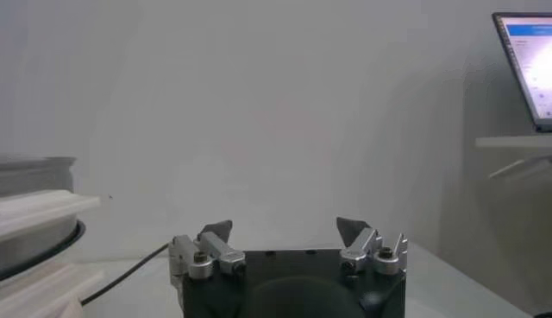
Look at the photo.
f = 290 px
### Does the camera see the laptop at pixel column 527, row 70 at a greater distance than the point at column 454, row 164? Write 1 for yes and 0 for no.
0

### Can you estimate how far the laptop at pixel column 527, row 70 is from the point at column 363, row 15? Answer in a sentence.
The Euclidean distance from the point at column 363, row 15 to the laptop at pixel column 527, row 70 measures 14.1 inches.

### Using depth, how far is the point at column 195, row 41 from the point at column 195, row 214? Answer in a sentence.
In the real scene, the point at column 195, row 41 and the point at column 195, row 214 are separated by 13.7 inches, point to point.

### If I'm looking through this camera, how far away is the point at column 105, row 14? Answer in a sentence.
The point at column 105, row 14 appears at a camera distance of 20.7 inches.

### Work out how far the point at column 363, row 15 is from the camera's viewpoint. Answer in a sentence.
The point at column 363, row 15 is at a depth of 24.8 inches.

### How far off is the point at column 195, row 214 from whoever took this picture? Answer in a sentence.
From where the picture was taken, the point at column 195, row 214 is about 23.5 inches away.

